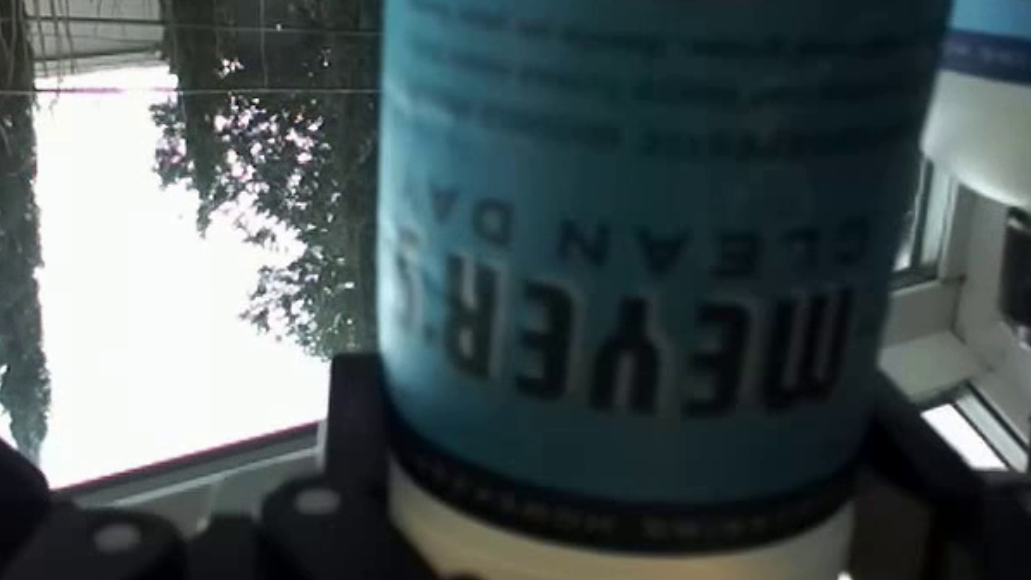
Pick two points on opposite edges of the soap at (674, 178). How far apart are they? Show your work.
Physical size ≈ 5.1 cm
Endpoints: (380, 169), (906, 186)
Apparent size = √((906 - 380)² + (186 - 169)²) = 526 px
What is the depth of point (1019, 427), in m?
0.66
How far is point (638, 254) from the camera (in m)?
0.12
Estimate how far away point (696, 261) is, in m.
0.12
